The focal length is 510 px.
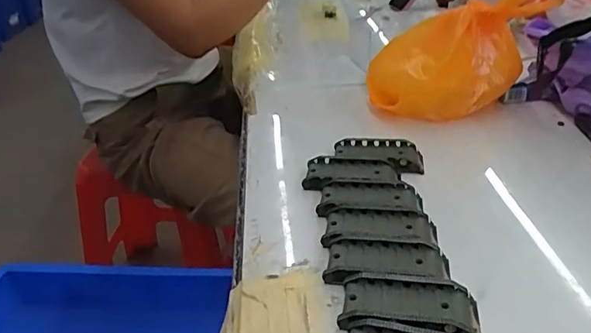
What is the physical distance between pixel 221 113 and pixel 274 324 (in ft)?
2.492

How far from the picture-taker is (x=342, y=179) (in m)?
0.501

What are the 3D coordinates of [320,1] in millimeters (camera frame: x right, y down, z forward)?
(53, -355, 1083)

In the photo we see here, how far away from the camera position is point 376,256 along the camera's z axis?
412 mm

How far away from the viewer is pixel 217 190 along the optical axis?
32.35 inches

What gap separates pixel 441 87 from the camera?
0.605 meters

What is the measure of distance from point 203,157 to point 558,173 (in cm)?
54.4

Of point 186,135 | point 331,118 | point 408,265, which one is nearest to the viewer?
point 408,265

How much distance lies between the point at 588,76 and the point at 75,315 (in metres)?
0.777

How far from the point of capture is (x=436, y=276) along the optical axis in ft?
1.251

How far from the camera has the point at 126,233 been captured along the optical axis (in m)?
1.507

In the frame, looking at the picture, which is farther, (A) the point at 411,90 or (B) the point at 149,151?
(B) the point at 149,151

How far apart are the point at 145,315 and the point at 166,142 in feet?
0.990

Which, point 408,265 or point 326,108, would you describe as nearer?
point 408,265

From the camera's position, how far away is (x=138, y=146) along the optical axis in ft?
3.230

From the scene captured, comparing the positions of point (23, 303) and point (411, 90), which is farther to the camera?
point (23, 303)

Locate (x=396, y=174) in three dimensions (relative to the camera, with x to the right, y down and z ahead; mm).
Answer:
(103, 8, 514)

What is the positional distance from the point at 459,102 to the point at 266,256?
1.056ft

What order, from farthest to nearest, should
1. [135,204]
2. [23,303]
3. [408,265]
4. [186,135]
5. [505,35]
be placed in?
1. [135,204]
2. [186,135]
3. [23,303]
4. [505,35]
5. [408,265]

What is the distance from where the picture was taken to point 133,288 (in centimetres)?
75.7

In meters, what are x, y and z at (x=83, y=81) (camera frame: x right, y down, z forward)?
(-0.382, -0.153, 0.936)

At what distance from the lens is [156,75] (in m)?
0.953

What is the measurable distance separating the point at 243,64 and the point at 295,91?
18.3cm
